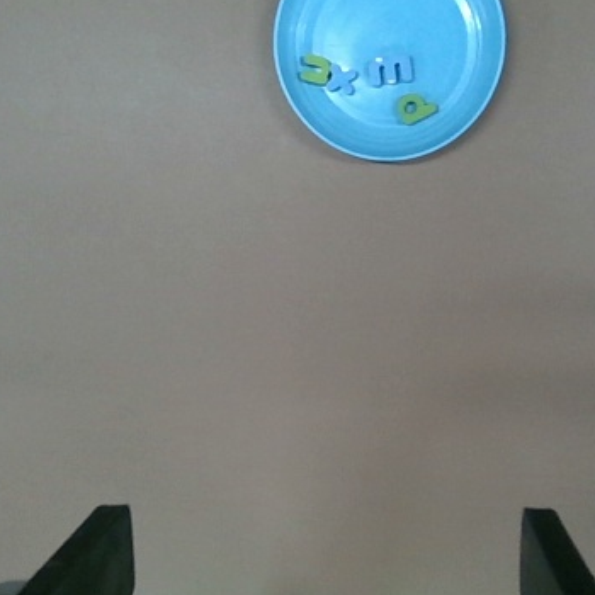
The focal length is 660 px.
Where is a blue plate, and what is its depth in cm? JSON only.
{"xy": [390, 24], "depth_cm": 58.3}
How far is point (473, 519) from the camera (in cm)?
67.0
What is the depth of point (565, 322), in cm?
63.0
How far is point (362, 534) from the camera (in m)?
0.677
